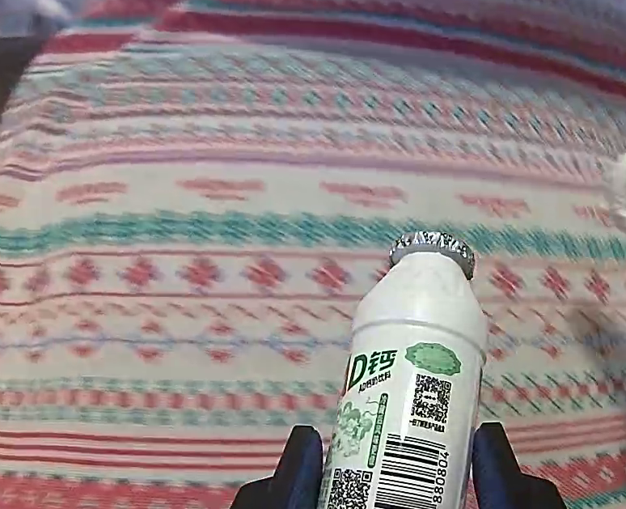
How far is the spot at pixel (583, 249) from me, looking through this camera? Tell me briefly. The depth is 27.4 cm.
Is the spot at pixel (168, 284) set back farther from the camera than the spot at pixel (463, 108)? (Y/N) N
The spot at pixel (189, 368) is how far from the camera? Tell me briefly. Depth: 21.5 cm.
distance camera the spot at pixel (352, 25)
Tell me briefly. About 33.3 cm.
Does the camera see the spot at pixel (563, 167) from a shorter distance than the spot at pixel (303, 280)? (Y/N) N
